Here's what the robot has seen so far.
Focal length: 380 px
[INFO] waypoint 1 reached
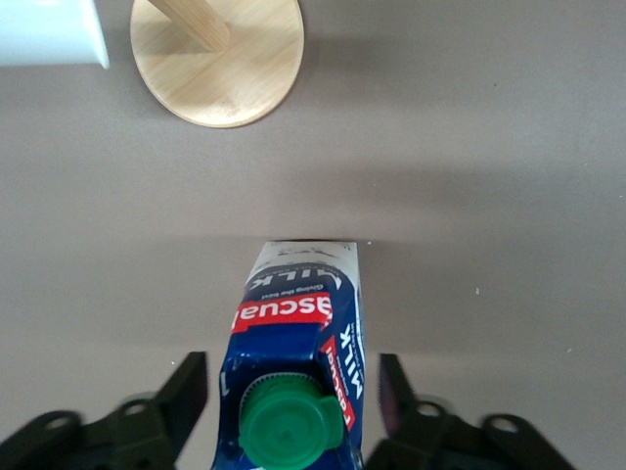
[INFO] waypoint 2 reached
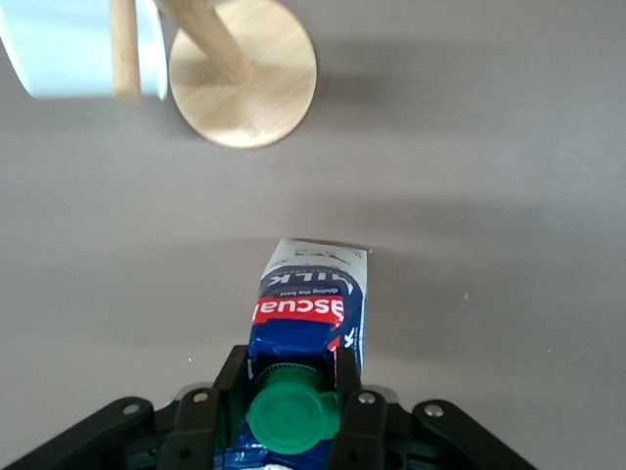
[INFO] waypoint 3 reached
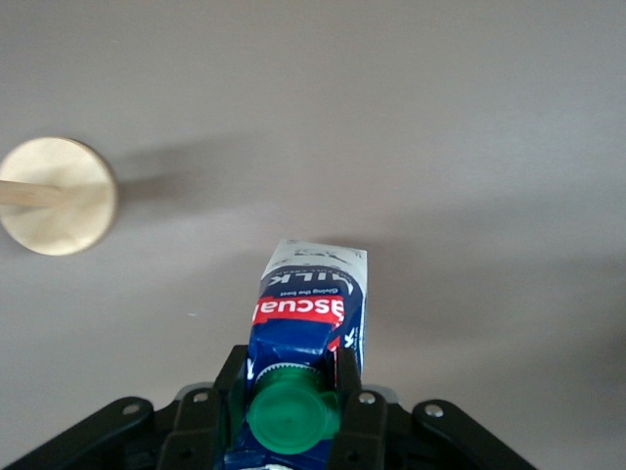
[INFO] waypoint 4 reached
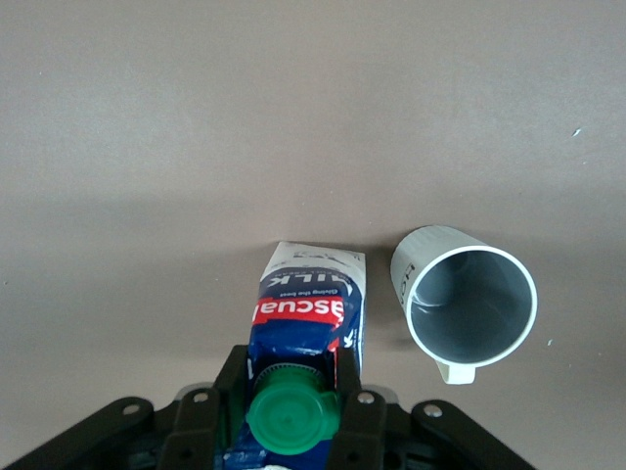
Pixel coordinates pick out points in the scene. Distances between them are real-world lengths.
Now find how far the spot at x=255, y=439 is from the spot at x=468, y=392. Approx. 11.1 inches
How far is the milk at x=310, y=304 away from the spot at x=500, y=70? Approx. 10.1 inches
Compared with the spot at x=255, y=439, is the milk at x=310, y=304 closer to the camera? No
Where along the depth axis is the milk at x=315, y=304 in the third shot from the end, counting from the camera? Approx. 6.7 inches
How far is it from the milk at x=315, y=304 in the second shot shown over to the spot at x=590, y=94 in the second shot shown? Approx. 12.6 inches
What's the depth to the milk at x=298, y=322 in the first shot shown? Approx. 5.7 inches
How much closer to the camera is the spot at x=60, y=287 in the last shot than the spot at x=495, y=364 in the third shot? 2.3 inches
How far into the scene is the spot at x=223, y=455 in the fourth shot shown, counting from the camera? Approx. 5.3 inches
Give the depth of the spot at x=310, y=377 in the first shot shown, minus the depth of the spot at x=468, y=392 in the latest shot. -8.7 inches
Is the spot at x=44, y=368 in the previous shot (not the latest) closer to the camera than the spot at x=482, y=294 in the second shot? No
